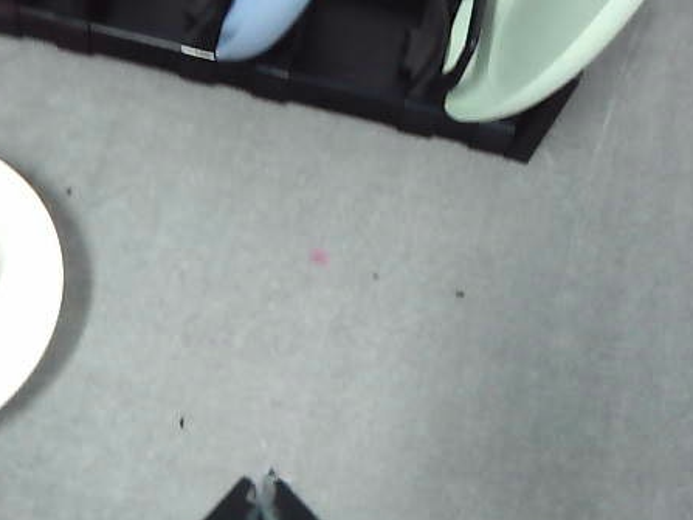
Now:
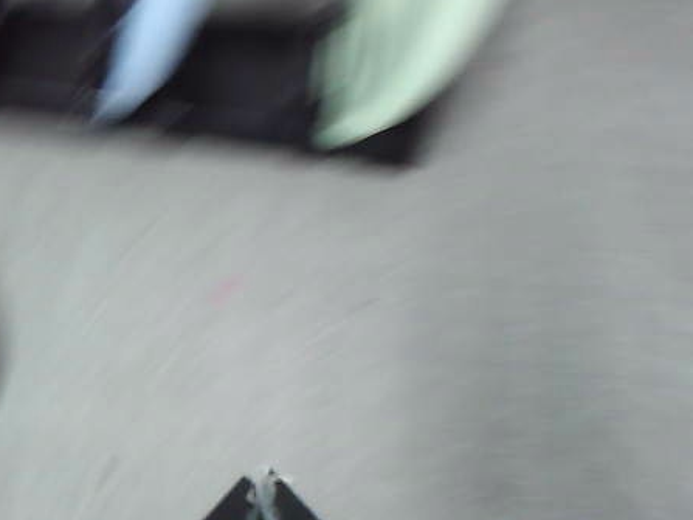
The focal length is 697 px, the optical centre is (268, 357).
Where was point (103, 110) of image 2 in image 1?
[216, 60]
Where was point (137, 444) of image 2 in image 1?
[208, 404]
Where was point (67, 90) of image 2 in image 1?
[179, 33]
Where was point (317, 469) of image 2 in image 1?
[382, 455]
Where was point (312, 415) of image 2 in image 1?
[384, 400]
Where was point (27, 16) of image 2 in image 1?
out of view
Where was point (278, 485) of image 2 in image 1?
on the gripper
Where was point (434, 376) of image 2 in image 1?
[514, 379]
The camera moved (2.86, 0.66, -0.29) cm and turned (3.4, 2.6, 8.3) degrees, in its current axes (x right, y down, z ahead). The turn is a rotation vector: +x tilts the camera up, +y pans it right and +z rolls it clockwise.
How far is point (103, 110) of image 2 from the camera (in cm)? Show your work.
Match in image 1: (216, 60)
Lens distortion: small
With the camera's turn undone = (216, 60) rotated by (-3.4, -2.6, -8.3) degrees = (147, 119)
Disparity in x = 147 − 103 = 44 px
Pixels from centre = 147 − 268 = -121 px
Depth = (focal length × move right − pixels from centre × move ahead) / disparity = (697 × 2.86 − (-121) × (-0.29)) / 44 = (1993.42 − 35.09) / 44 = 1958.33 / 44 = 44.5 cm
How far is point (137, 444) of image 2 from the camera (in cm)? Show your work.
Match in image 1: (208, 404)
Lens distortion: small
With the camera's turn undone = (208, 404) rotated by (-3.4, -2.6, -8.3) degrees = (186, 457)
Disparity in x = 186 − 137 = 49 px
Pixels from centre = 186 − 268 = -82 px
Depth = (focal length × move right − pixels from centre × move ahead) / disparity = (697 × 2.86 − (-82) × (-0.29)) / 49 = (1993.42 − 23.78) / 49 = 1969.64 / 49 = 40.2 cm
